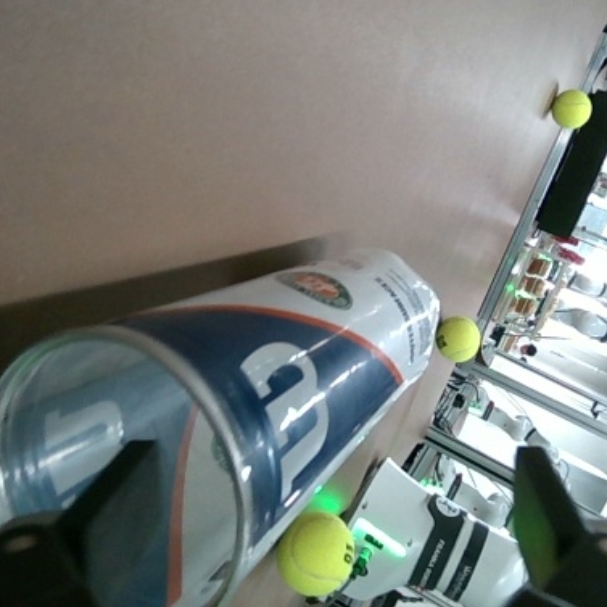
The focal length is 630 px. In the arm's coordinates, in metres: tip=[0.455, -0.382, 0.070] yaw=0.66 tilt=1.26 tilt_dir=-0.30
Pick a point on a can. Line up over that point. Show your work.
Can: at (292, 377)
Going straight down, the gripper lands at: (303, 463)
Gap right in the picture: about 0.016 m
Gap up in the picture: about 0.011 m
Picture right, in the arm's axes = (cos(yaw), sin(yaw)) = (cos(0.66), sin(0.66)) = (0.790, 0.613)
Picture up, in the arm's axes = (-sin(yaw), cos(yaw)) = (-0.613, 0.790)
Move = gap right * picture right + gap up * picture up = 0.016 * (0.790, 0.613) + 0.011 * (-0.613, 0.790) = (0.006, 0.018) m
New position = tip + move = (0.455, -0.382) + (0.006, 0.018) = (0.461, -0.364) m
Length of the move = sqrt(0.006^2 + 0.018^2) = 0.019 m
Lined up to begin with (within 0.02 m)? 0.019 < 0.02, so yes
